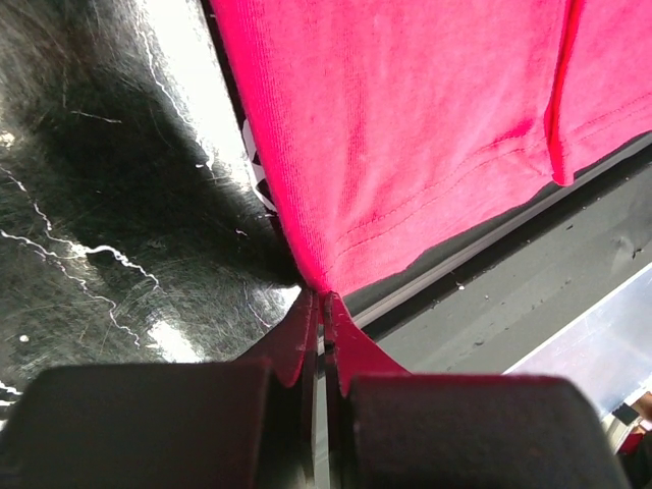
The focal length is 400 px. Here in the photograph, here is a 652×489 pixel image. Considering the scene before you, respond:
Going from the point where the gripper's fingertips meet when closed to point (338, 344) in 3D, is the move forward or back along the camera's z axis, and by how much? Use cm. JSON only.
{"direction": "back", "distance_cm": 5.8}

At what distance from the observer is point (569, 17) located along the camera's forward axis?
14.4 cm

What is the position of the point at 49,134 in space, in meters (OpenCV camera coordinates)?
(-0.065, -0.026, 0.092)

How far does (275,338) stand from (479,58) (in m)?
0.115

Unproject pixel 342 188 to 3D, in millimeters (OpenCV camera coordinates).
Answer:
(5, -20, 134)

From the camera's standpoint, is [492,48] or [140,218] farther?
[492,48]

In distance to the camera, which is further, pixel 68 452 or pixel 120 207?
pixel 120 207

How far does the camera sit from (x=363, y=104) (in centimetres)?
12.2

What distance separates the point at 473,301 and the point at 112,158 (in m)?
0.192

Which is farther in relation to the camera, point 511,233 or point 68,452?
point 511,233

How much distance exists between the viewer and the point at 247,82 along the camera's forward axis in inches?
4.03

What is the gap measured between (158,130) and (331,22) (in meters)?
0.054

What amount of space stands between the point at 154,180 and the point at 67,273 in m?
0.036

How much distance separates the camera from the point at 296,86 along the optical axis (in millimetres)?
109

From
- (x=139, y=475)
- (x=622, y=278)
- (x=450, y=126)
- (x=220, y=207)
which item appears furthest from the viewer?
(x=622, y=278)

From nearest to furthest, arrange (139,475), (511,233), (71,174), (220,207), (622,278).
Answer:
(139,475)
(71,174)
(220,207)
(511,233)
(622,278)

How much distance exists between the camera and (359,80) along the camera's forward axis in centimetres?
11.8

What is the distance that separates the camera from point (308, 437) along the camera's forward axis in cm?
6.1

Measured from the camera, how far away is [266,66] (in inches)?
4.03

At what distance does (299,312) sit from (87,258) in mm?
61

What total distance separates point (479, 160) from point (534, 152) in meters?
0.031

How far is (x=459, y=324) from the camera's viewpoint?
0.230 meters

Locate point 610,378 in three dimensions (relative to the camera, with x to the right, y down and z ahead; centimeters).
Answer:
(35.9, 16.5, 49.8)

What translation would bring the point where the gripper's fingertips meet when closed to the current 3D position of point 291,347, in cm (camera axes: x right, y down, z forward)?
(-0.6, 0.3, -6.0)

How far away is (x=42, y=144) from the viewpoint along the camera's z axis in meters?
0.092

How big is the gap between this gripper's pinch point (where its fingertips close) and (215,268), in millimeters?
41

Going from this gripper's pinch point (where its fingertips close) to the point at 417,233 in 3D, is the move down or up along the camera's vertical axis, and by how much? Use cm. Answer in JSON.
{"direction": "up", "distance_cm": 2.5}
